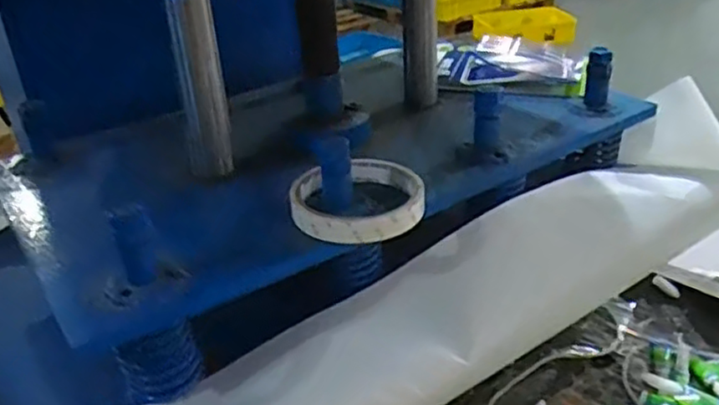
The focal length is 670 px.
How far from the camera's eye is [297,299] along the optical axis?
424 millimetres

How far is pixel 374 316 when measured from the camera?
434 millimetres

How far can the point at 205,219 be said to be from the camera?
1.510ft

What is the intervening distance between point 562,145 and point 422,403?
231 mm

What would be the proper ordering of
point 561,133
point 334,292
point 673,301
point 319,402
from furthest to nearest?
point 673,301, point 561,133, point 334,292, point 319,402

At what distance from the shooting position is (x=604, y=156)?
1.913 ft

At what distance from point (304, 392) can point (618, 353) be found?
36.5 centimetres

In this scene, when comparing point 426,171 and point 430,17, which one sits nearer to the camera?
point 426,171

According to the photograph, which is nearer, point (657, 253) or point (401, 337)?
point (401, 337)

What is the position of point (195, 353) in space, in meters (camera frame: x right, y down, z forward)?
(-0.098, 0.090, 0.398)

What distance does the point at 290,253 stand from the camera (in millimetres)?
414

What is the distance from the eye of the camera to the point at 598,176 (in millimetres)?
543

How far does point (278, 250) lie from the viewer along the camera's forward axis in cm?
41.5

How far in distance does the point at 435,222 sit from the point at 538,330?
0.11 meters

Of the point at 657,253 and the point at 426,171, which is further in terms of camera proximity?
the point at 657,253

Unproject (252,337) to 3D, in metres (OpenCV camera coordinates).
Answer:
(-0.066, 0.084, 0.417)

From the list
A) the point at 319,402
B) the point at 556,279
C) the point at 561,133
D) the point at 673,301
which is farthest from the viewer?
the point at 673,301

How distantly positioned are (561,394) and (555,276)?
0.548ft

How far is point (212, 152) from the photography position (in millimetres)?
492

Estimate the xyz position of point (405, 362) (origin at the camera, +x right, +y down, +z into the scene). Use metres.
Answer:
(0.029, 0.101, 0.422)

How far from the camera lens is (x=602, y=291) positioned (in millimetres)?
520

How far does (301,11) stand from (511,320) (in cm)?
27.0

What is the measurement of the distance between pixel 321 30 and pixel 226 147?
0.11 m
